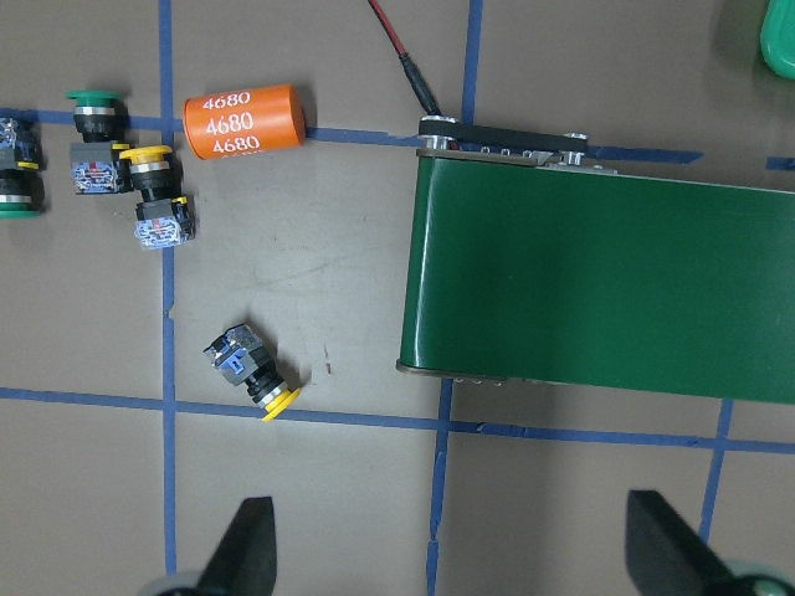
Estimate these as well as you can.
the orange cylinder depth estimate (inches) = 16
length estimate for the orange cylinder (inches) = 3
